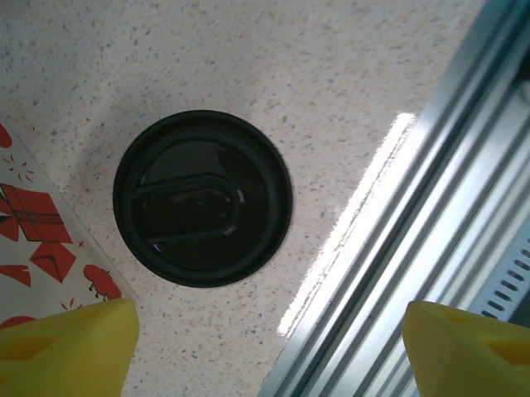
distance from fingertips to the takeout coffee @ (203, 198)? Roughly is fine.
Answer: 70 millimetres
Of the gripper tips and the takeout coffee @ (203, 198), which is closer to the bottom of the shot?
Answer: the gripper tips
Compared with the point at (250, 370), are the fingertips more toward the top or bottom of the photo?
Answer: top
